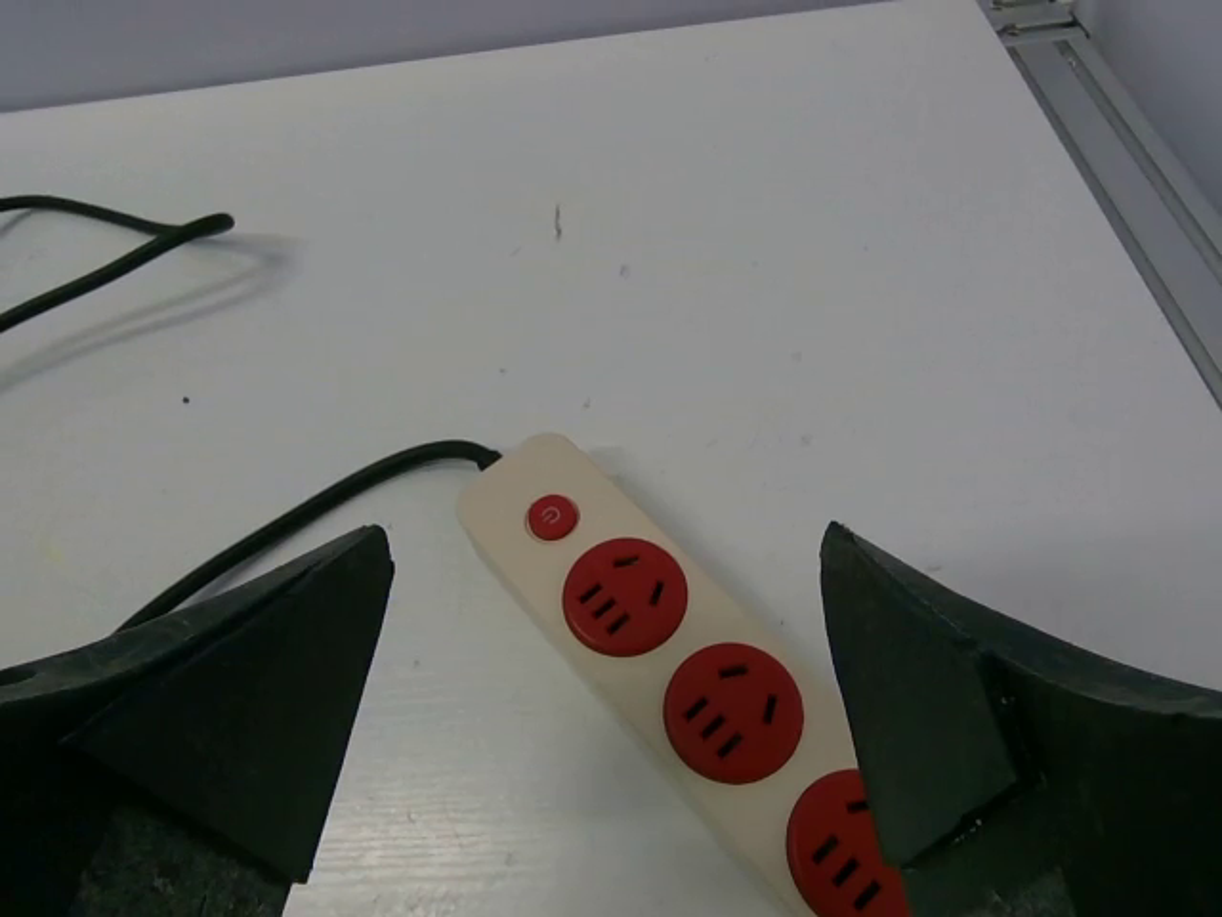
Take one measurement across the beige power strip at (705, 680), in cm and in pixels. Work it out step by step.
Physical size ~ 4.5 cm
Edges: (640, 736), (765, 629)
Size in pixels = sqrt((765 - 640)**2 + (736 - 629)**2) = 165 px
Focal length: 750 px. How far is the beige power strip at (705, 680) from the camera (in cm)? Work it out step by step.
Depth = focal length * physical size / size in pixels = 750 * 4.5 / 165 = 20.5 cm
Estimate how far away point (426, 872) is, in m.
0.21
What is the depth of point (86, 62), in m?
0.46
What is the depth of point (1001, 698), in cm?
7.6
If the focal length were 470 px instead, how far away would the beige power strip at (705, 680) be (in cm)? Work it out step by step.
Depth = focal length * physical size / size in pixels = 470 * 4.5 / 165 = 12.8 cm
